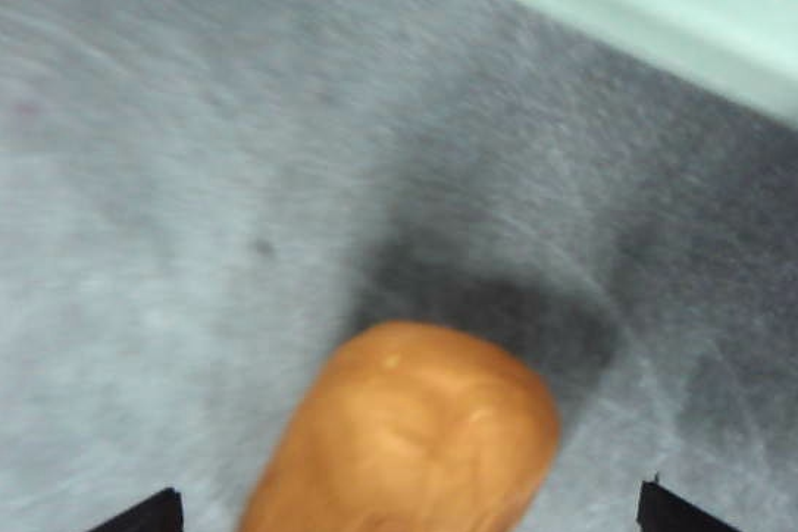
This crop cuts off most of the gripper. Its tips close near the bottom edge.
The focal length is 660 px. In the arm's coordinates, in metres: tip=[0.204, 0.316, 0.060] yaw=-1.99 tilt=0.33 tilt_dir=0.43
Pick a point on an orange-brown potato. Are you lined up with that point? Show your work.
Orange-brown potato: pixel (413, 454)
Going straight down, the gripper lands at: (415, 508)
Error right in the picture ≈ 0.003 m
Error up in the picture ≈ 0.015 m
Picture right, in the arm's axes = (cos(yaw), sin(yaw)) = (cos(-1.99), sin(-1.99)) = (-0.407, -0.913)
Picture up, in the arm's axes = (-sin(yaw), cos(yaw)) = (0.913, -0.407)
Move = error right × picture right + error up × picture up = 0.003 × (-0.407, -0.913) + 0.015 × (0.913, -0.407) = (0.012, -0.009) m
Target = tip + move = (0.204, 0.316) + (0.012, -0.009) = (0.216, 0.307) m
Length of the move = √(0.012² + (-0.009)²) = 0.015 m
Lined up (within 0.02 m)? 0.015 < 0.02, so yes
